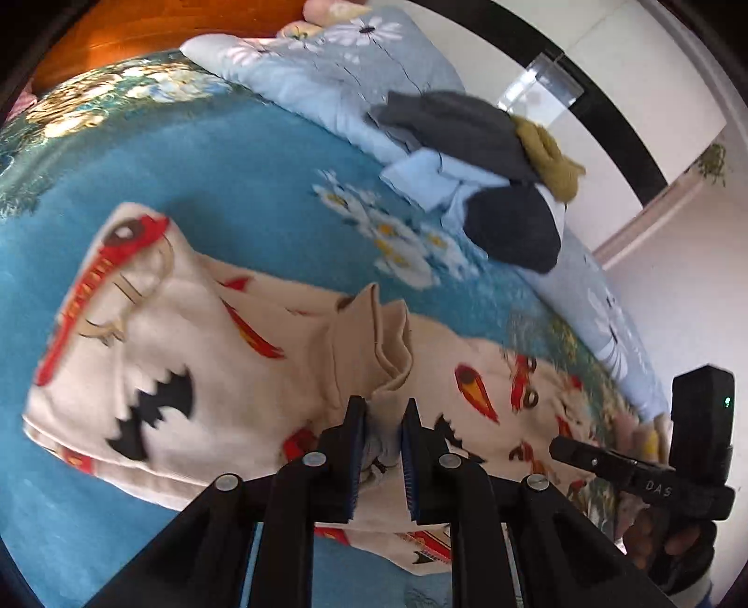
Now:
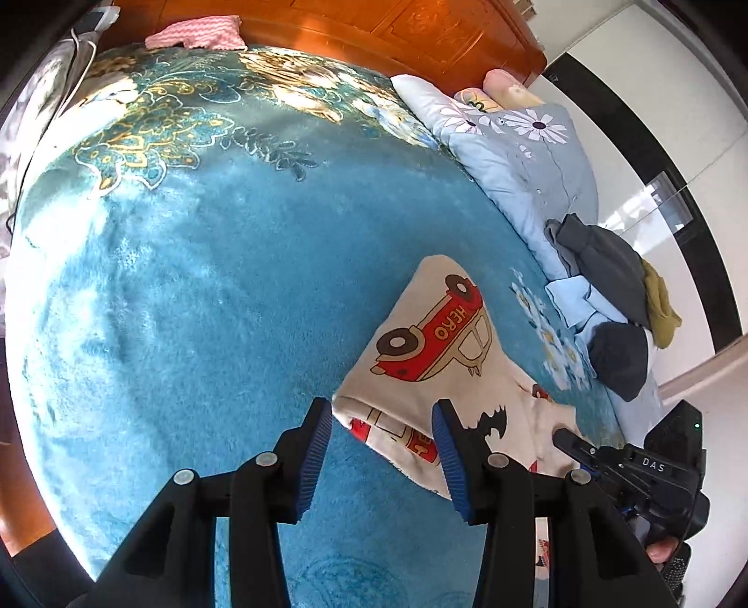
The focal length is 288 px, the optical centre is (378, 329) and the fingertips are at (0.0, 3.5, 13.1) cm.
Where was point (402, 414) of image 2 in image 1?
[49, 430]
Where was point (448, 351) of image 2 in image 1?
[75, 328]
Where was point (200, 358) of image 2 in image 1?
out of view
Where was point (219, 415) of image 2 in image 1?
out of view
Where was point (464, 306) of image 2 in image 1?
[115, 256]
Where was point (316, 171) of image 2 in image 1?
[51, 193]
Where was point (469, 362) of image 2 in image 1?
[99, 330]
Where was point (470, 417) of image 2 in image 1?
[118, 404]
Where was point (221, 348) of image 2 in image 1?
out of view
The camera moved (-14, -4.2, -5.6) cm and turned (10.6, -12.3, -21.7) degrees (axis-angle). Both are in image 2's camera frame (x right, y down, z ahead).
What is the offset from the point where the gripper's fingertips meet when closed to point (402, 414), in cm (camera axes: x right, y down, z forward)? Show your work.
Match in image 1: (49, 430)
Lens distortion: too large to triangulate
Depth ≈ 13.0 cm
Right of the camera ≈ 1.1 cm
Down from the camera ≈ 4.0 cm
From the fingertips = (right, down, depth) - fingertips = (1.1, 4.0, 13.0) - (0.0, 3.5, 13.1) = (1.1, 0.5, -0.1) cm
Between the fingers? yes
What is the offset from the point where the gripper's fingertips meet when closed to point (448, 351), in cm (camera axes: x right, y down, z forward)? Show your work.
Match in image 1: (75, 328)
Lens distortion: too large to triangulate
Depth ≈ 15.6 cm
Right of the camera = (x - centre x) * depth / focal length = (448 - 378) * 15.6 / 288 = 3.8 cm
Down from the camera = (y - centre y) * depth / focal length = (351 - 329) * 15.6 / 288 = 1.2 cm
From the fingertips = (right, down, depth) - fingertips = (3.8, 1.2, 15.6) - (0.0, 3.5, 13.1) = (3.8, -2.3, 2.5) cm
Between the fingers? no
